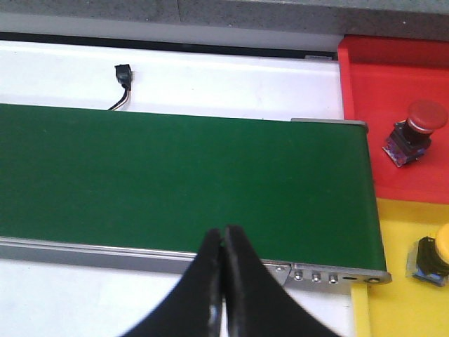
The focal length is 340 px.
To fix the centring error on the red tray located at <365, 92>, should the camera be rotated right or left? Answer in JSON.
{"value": "right"}
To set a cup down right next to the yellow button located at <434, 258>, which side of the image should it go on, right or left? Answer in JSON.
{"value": "right"}
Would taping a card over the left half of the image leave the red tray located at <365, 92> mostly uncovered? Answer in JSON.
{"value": "yes"}
